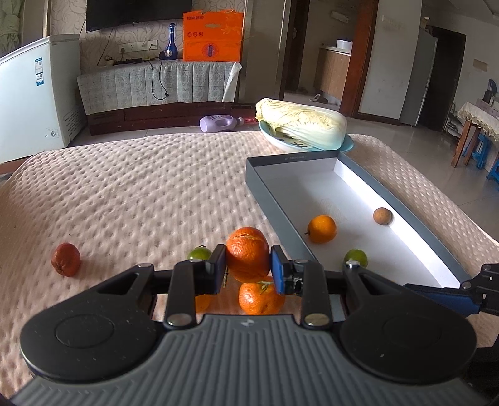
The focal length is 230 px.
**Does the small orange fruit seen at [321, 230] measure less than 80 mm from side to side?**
yes

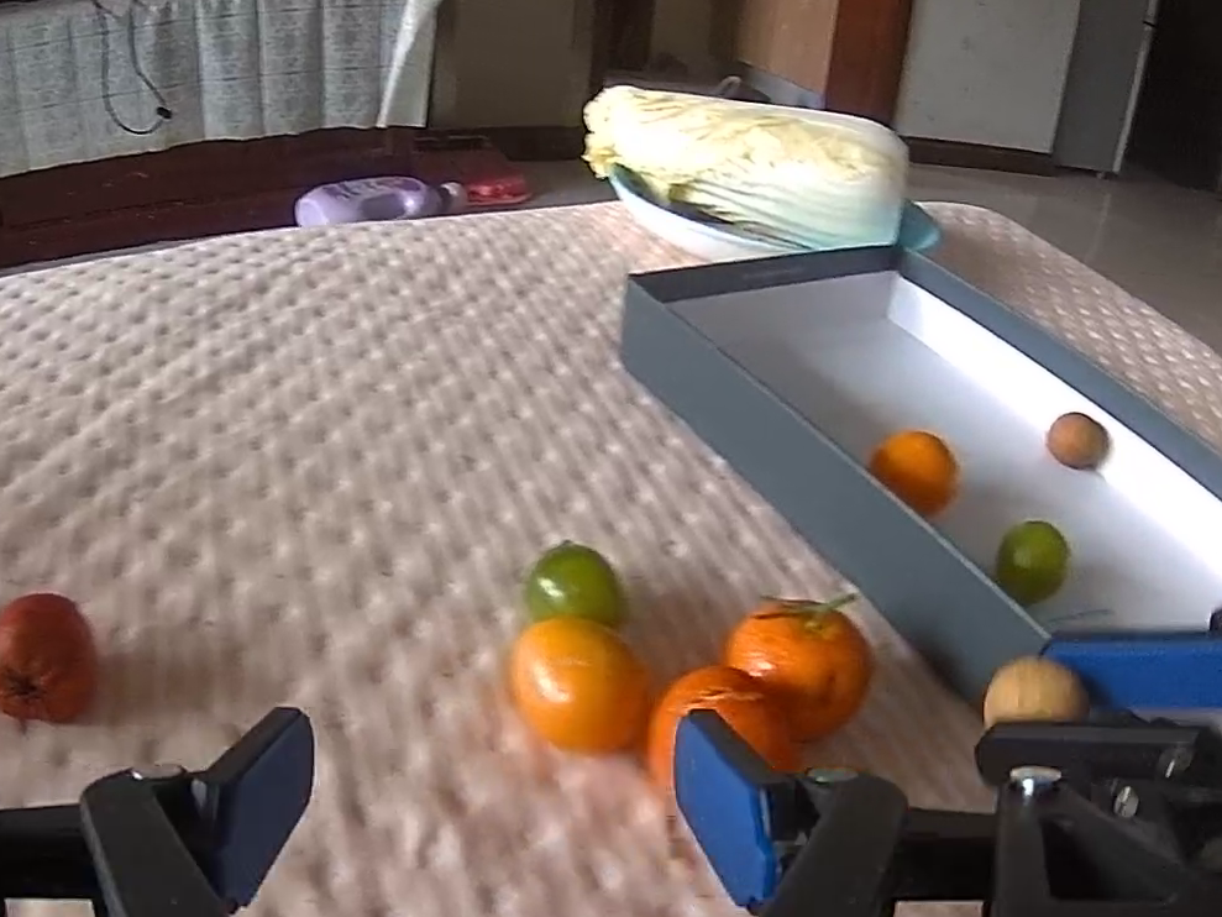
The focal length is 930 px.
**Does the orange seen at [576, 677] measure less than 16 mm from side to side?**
no

